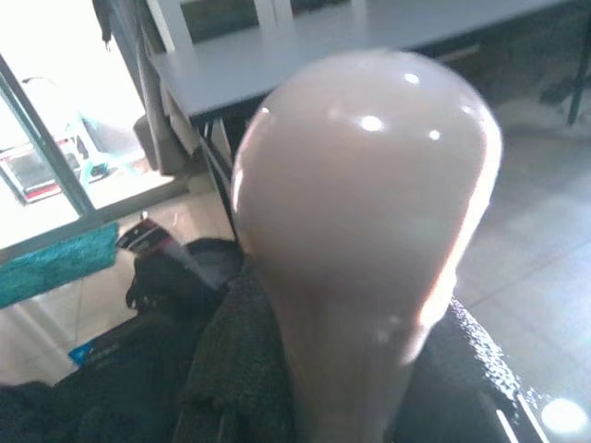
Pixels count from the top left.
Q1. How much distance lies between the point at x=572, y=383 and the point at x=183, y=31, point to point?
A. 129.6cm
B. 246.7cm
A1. A.

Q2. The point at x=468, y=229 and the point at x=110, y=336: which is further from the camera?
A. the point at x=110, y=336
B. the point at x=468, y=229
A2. A.

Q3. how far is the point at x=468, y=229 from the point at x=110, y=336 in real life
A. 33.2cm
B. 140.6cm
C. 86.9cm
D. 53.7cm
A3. C.

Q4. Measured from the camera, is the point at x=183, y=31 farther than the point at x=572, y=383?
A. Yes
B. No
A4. A.

